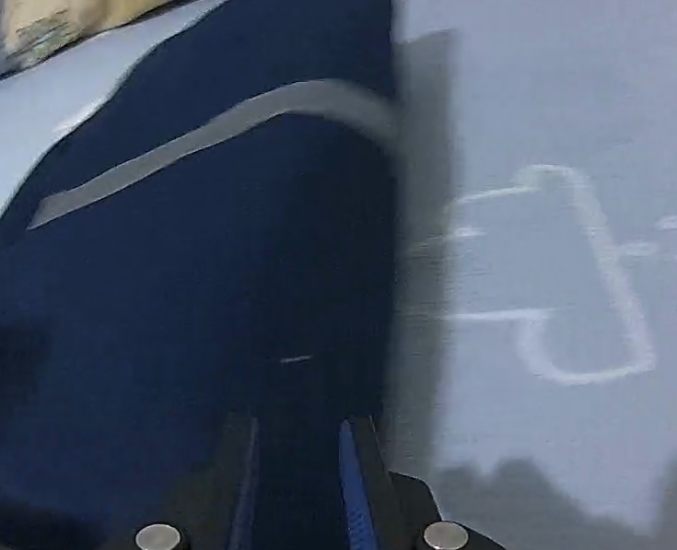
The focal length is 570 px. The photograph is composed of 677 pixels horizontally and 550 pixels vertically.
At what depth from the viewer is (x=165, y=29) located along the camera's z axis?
55.9 centimetres

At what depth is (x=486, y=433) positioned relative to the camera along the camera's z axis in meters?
0.17

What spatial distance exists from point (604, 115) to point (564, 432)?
174mm

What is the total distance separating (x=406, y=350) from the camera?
193mm

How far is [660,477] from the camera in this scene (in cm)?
13.8

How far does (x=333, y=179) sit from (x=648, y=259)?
12.4 cm

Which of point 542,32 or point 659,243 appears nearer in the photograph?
point 659,243

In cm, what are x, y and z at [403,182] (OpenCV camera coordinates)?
(3.0, -4.2, 25.6)

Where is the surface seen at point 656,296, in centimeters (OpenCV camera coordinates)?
(11.3, 0.7, 17.9)

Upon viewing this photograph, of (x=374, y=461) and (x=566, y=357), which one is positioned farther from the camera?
(x=566, y=357)

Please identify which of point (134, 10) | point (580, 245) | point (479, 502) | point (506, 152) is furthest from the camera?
point (134, 10)

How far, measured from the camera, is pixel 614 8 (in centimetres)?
33.8

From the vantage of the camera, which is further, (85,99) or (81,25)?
(81,25)

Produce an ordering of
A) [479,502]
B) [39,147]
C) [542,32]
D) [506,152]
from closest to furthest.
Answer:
[479,502], [506,152], [542,32], [39,147]

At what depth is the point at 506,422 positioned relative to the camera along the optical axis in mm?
165

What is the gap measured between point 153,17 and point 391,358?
595 millimetres

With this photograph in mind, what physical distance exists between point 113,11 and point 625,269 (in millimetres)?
710

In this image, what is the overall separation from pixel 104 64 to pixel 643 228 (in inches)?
21.19

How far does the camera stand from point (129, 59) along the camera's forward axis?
521 mm

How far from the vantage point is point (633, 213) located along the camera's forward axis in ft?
0.68

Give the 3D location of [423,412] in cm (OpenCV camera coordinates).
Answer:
(2.7, 4.4, 17.5)

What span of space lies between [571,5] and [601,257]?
0.26 metres

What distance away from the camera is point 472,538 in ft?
0.25
